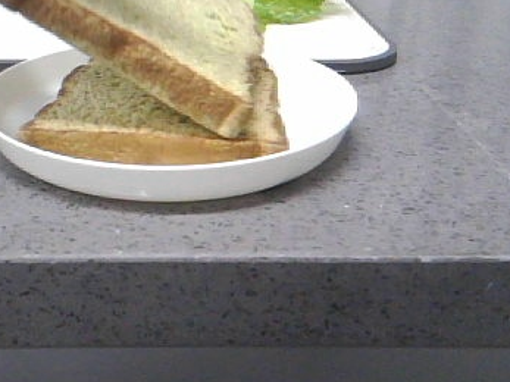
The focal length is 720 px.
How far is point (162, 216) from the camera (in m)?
0.29
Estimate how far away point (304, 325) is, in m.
0.27
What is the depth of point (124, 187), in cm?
28.2
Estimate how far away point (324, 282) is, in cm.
26.2
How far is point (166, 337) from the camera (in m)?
0.27
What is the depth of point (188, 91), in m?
0.29
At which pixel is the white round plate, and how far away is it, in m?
(318, 106), 0.379 m
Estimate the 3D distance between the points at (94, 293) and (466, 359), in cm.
16.0
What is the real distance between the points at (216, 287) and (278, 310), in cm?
2.5
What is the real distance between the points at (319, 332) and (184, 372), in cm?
6.4
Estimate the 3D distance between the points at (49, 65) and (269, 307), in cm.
21.1
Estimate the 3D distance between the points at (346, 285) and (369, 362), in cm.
5.9
